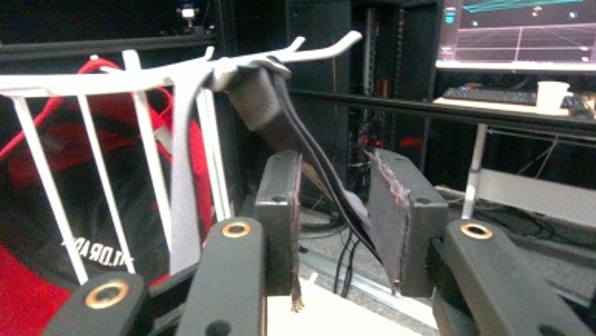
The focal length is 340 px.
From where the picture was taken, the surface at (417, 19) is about 1.63 m away.
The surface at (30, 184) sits 0.30 m from the camera.
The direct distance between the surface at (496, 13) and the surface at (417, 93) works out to 0.56 m.
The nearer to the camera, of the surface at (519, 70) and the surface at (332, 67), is the surface at (519, 70).
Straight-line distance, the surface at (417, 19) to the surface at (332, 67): 0.53 m.
